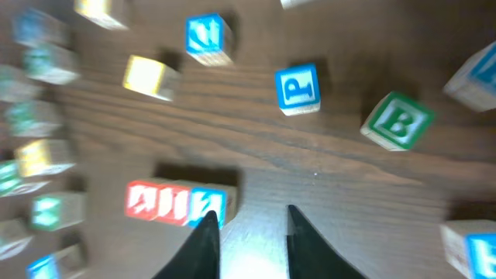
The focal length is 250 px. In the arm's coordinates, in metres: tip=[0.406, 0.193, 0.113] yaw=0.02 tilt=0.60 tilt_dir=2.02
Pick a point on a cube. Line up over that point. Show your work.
Cube: pixel (398, 121)
Spot straight below the gripper: (285, 195)
Gap right in the image ≈ 0.078 m
Gap up in the image ≈ 0.053 m
Image right, in the arm's axes = (cos(yaw), sin(yaw)) = (cos(0.02), sin(0.02)) = (1.000, 0.020)
Image up, in the arm's axes = (-sin(yaw), cos(yaw)) = (-0.020, 1.000)
Move = gap right · image right + gap up · image up = 0.078 · (1.000, 0.020) + 0.053 · (-0.020, 1.000) = (0.077, 0.055) m
Goal = tip + move = (0.406, 0.193) + (0.077, 0.055) = (0.483, 0.248) m
Length of the move = √(0.077² + 0.055²) = 0.095 m
Lined up already (within 0.02 m)? 0.095 ≥ 0.02, so no
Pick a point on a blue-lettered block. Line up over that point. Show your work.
Blue-lettered block: pixel (297, 82)
Spot straight below the gripper: (285, 195)
Gap right in the image ≈ 0.015 m
Gap up in the image ≈ 0.085 m
Image right, in the arm's axes = (cos(yaw), sin(yaw)) = (cos(0.02), sin(0.02)) = (1.000, 0.020)
Image up, in the arm's axes = (-sin(yaw), cos(yaw)) = (-0.020, 1.000)
Move = gap right · image right + gap up · image up = 0.015 · (1.000, 0.020) + 0.085 · (-0.020, 1.000) = (0.013, 0.085) m
Goal = tip + move = (0.406, 0.193) + (0.013, 0.085) = (0.419, 0.278) m
Length of the move = √(0.013² + 0.085²) = 0.086 m
Lined up already (within 0.02 m)? 0.086 ≥ 0.02, so no
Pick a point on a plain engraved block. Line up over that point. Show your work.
Plain engraved block: pixel (59, 206)
Spot straight below the gripper: (285, 195)
Gap right in the image ≈ -0.214 m
Gap up in the image ≈ -0.015 m
Image right, in the arm's axes = (cos(yaw), sin(yaw)) = (cos(0.02), sin(0.02)) = (1.000, 0.020)
Image up, in the arm's axes = (-sin(yaw), cos(yaw)) = (-0.020, 1.000)
Move = gap right · image right + gap up · image up = -0.214 · (1.000, 0.020) + (-0.015) · (-0.020, 1.000) = (-0.214, -0.019) m
Goal = tip + move = (0.406, 0.193) + (-0.214, -0.019) = (0.192, 0.174) m
Length of the move = √((-0.214)² + (-0.019)²) = 0.215 m
Lined up already (within 0.02 m)? 0.215 ≥ 0.02, so no
